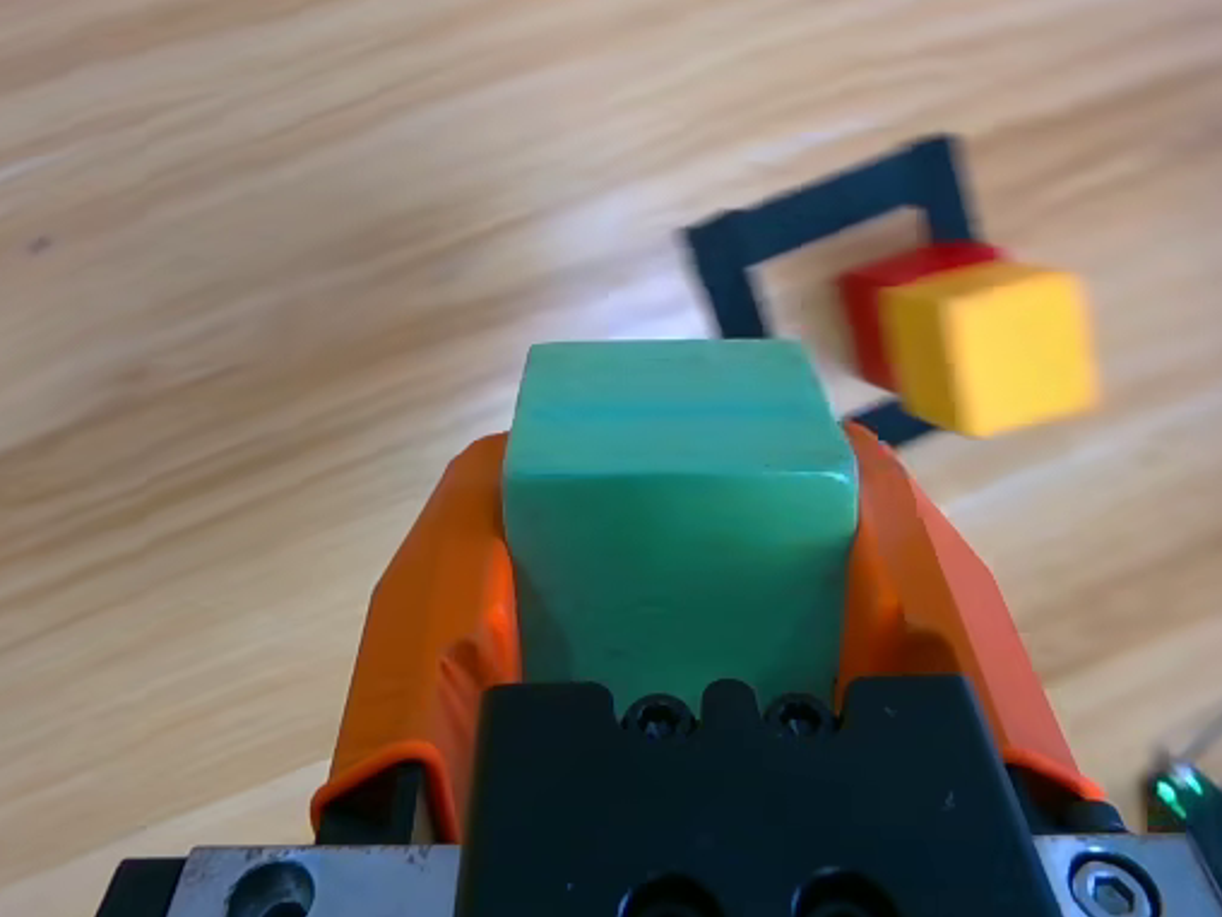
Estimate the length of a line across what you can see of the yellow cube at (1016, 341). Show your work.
Actual size ≈ 5.6 cm
Opposite edges: (892, 370), (1087, 326)
Apparent size = √((1087 − 892)² + (370 − 326)²) = 200 px
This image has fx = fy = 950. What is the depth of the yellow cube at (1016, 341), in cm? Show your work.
Distance from the camera = focal length × actual size ÷ apparent size = 950 × 5.6 ÷ 200 = 26.6 cm
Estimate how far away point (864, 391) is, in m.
0.34
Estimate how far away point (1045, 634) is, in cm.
37.2
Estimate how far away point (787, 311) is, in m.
0.33
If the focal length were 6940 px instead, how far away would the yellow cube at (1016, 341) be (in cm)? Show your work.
Distance from the camera = focal length × actual size ÷ apparent size = 6940 × 5.6 ÷ 200 = 194.3 cm
